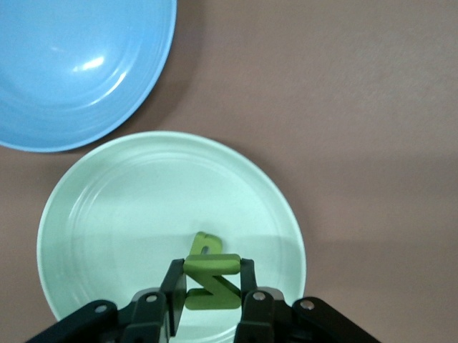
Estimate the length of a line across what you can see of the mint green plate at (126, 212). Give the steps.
Actual span ~ 18.3 cm
Edge pixels: (39, 229), (292, 213)
Span in the image = sqrt((292 - 39)**2 + (229 - 213)**2) = 254 px
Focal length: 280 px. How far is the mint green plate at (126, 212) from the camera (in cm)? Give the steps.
Depth = focal length * actual span / span in the image = 280 * 18.3 / 254 = 20.2 cm
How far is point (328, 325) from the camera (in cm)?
9.6
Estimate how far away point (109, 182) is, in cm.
21.4
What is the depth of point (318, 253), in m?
0.219
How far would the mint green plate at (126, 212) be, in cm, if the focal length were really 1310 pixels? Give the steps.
Depth = focal length * actual span / span in the image = 1310 * 18.3 / 254 = 94.4 cm
